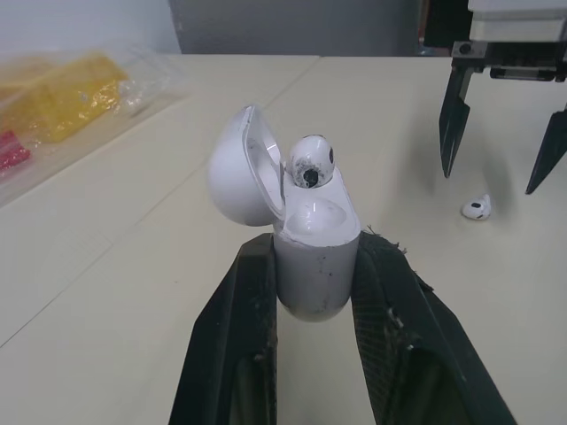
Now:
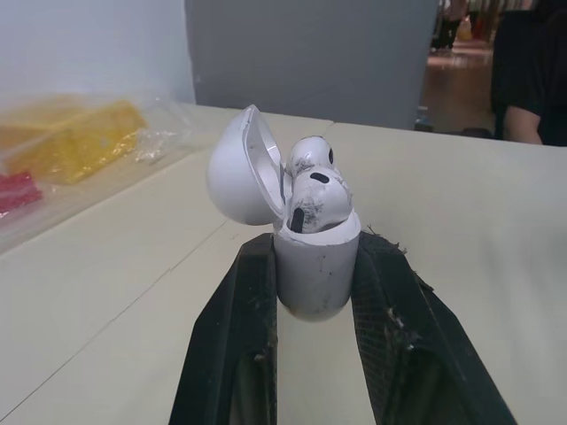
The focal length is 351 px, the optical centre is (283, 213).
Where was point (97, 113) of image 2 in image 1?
[71, 66]
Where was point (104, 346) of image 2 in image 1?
[90, 280]
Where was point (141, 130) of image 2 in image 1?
[118, 81]
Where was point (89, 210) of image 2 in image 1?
[74, 163]
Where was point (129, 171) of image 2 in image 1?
[112, 123]
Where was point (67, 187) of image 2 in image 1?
[51, 143]
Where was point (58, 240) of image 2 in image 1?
[45, 193]
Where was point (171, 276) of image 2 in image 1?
[152, 216]
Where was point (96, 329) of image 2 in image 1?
[83, 267]
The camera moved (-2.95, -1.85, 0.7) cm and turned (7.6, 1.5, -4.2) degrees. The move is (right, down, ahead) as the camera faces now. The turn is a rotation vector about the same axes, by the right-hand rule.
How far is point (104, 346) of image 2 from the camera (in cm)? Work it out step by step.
Match in image 1: (90, 280)
Lens distortion: small
Without the rotation = (90, 280) rotated by (-7.6, -1.5, 4.2) degrees = (65, 316)
Shift in x = 65 - 104 = -39 px
Pixels from centre = 65 - 283 = -218 px
Depth = (focal length · move right - pixels from centre · move ahead) / shift = (351 · (-2.95) - (-218) · 0.7) / (-39) = (-1035.45 - (-152.6)) / (-39) = -882.85 / (-39) = 22.6 cm
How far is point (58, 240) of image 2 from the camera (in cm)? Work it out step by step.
Match in image 1: (45, 193)
Lens distortion: small
Without the rotation = (45, 193) rotated by (-7.6, -1.5, 4.2) degrees = (32, 222)
Shift in x = 32 - 58 = -26 px
Pixels from centre = 32 - 283 = -251 px
Depth = (focal length · move right - pixels from centre · move ahead) / shift = (351 · (-2.95) - (-251) · 0.7) / (-26) = (-1035.45 - (-175.7)) / (-26) = -859.75 / (-26) = 33.1 cm
